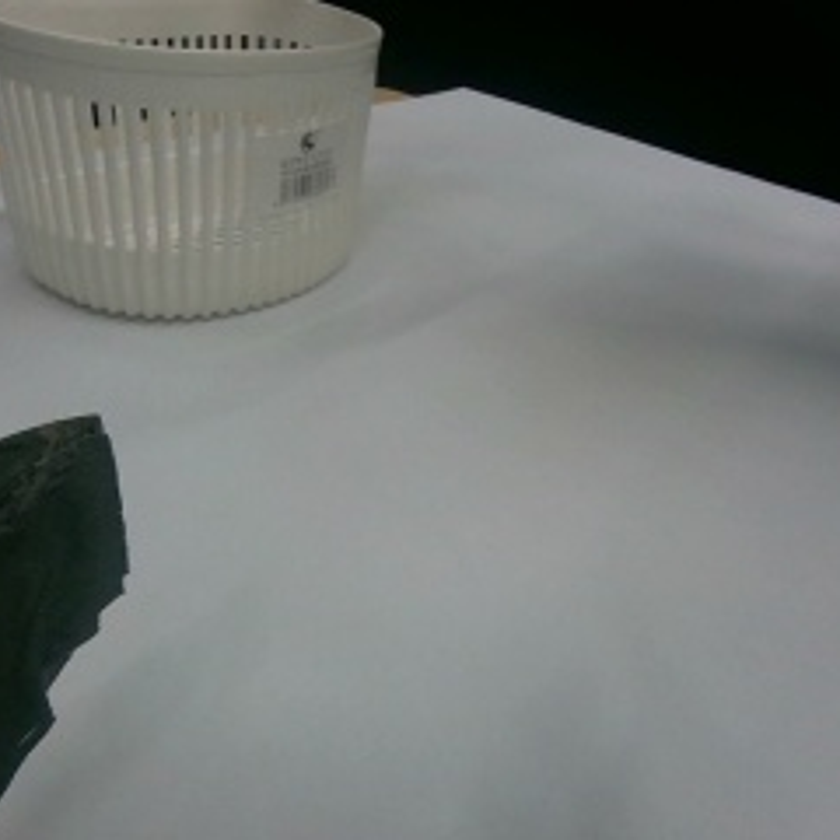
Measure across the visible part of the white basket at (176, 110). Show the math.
Real size ≈ 13.5 cm
Opposite edges: (1, 159), (362, 159)
Size in the image = 362 − 1 = 361 px
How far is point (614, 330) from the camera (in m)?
0.35
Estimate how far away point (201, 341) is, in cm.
29.2
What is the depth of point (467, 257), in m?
0.39
